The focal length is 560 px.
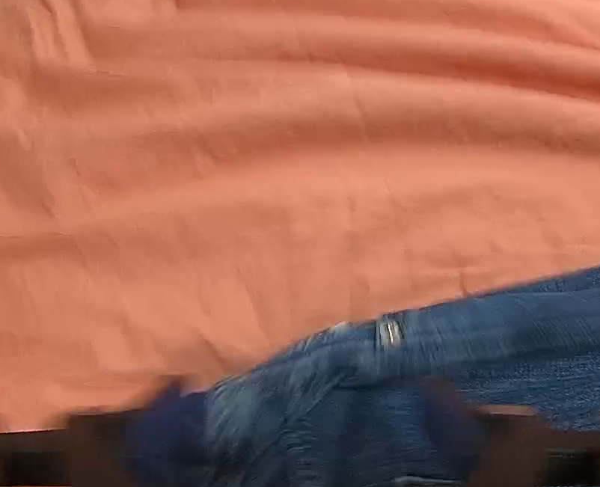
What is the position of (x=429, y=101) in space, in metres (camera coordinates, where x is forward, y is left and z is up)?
(0.276, -0.066, 0.073)

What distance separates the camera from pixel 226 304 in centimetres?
26.7

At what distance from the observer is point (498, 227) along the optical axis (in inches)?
10.01

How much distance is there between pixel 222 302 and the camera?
26.7cm

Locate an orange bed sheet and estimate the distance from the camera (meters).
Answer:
(374, 51), 0.308 meters

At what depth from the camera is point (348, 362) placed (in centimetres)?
21.1

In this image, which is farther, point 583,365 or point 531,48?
point 531,48

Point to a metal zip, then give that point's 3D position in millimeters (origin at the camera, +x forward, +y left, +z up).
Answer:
(387, 332), at (213, -34, -34)

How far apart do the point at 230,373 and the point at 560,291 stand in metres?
0.147

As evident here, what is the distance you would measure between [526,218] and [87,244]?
236 mm

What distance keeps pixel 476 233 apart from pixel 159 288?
16.0cm

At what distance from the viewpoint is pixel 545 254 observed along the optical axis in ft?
0.800

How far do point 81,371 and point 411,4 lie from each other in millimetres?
290

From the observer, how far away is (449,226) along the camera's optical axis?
25.9cm

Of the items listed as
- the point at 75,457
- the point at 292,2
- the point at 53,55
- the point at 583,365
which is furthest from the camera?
the point at 53,55

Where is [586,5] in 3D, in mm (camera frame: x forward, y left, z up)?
(298, -182, 152)

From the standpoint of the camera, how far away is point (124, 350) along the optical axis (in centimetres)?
27.0

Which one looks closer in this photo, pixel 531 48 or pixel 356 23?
pixel 531 48

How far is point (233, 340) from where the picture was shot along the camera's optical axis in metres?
0.256
